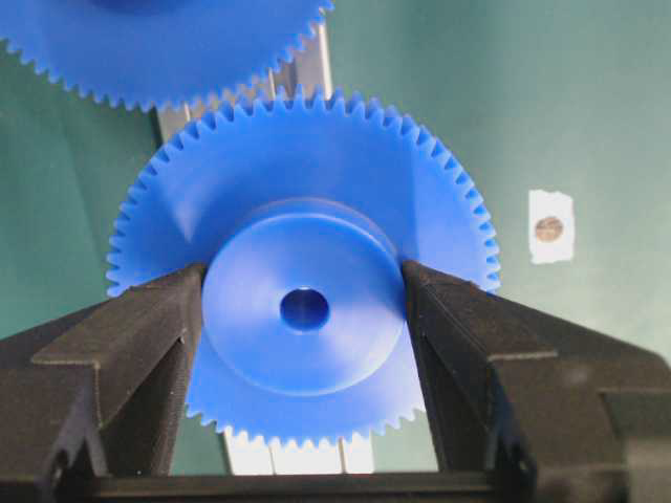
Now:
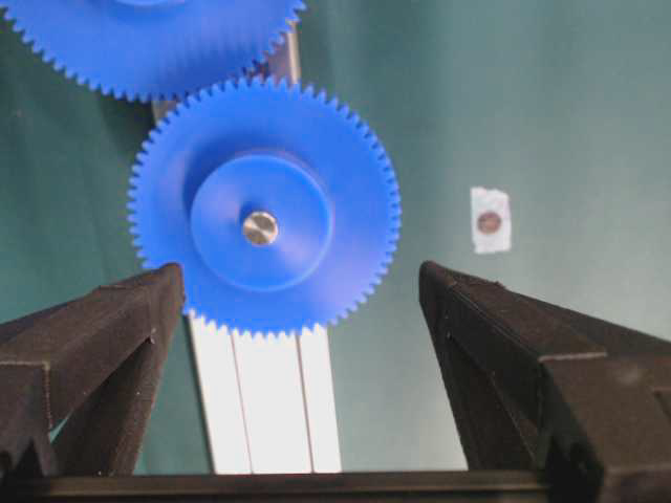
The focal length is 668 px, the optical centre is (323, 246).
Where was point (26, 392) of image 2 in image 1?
on the gripper
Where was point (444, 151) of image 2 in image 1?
[498, 149]
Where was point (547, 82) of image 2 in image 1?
[624, 67]
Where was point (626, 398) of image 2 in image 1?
on the gripper
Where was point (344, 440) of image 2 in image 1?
[380, 463]
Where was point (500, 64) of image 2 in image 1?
[569, 47]
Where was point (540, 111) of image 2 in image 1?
[614, 101]
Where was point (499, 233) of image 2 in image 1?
[560, 240]
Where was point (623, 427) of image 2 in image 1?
on the gripper
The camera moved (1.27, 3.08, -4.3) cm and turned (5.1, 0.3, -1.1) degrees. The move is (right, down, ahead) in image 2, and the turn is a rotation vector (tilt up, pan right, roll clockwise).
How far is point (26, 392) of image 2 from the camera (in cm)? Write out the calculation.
In image 1: it moves with the camera, so can't triangulate
Estimated depth ≈ 9.2 cm
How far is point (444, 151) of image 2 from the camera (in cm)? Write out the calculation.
In image 1: (498, 149)
Lens distortion: small
Without the rotation = (498, 149) rotated by (-5.1, -0.3, 1.1) degrees = (494, 212)
Shift in y = 212 - 151 = 61 px
Pixels from centre = 212 - 246 = -34 px
Depth = (focal length * move down - pixels from centre * move ahead) / shift = (668 * 3.08 - (-34) * (-4.3)) / 61 = (2057.44 - 146.2) / 61 = 1911.24 / 61 = 31.3 cm
